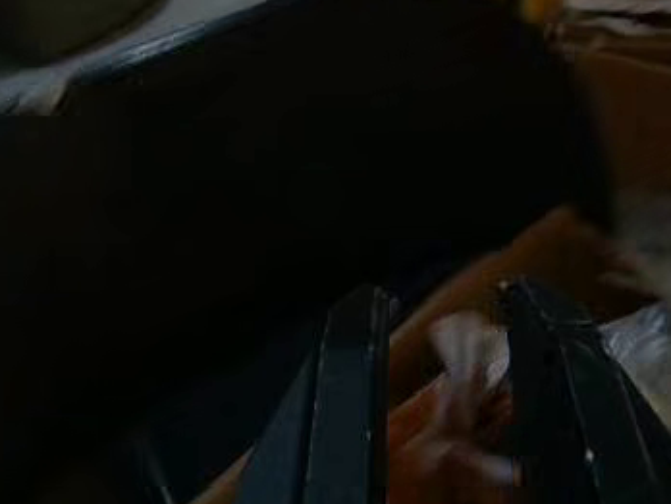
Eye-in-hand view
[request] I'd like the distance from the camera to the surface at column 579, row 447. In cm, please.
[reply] 7.8
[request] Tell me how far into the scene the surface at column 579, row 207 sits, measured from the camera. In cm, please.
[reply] 52.8
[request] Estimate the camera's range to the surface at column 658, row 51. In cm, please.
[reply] 101.1
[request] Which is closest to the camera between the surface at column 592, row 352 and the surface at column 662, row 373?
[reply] surface at column 592, row 352
